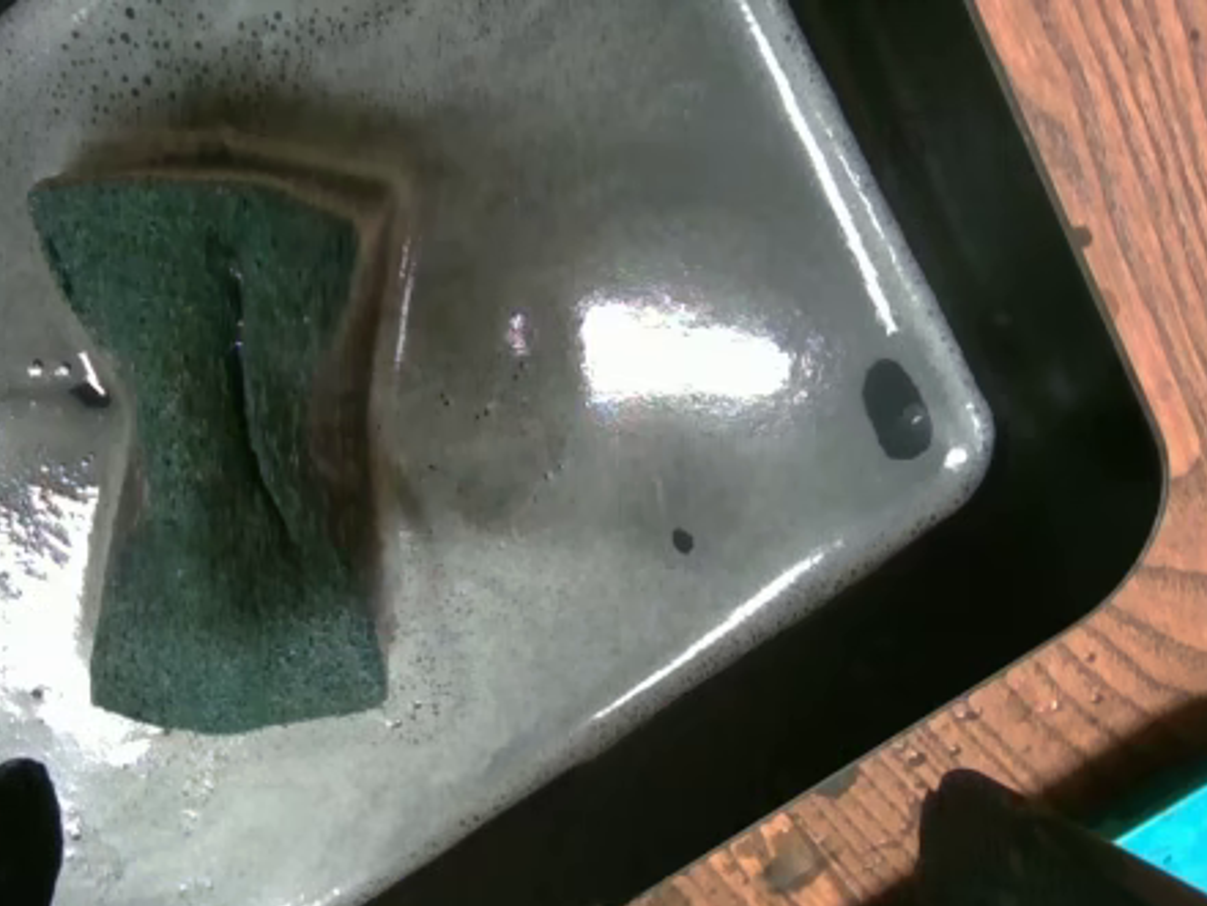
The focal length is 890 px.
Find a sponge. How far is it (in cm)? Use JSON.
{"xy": [203, 261], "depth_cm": 12.6}
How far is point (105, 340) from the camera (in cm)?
13.0
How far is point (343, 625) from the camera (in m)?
0.16
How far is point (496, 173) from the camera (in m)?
0.15
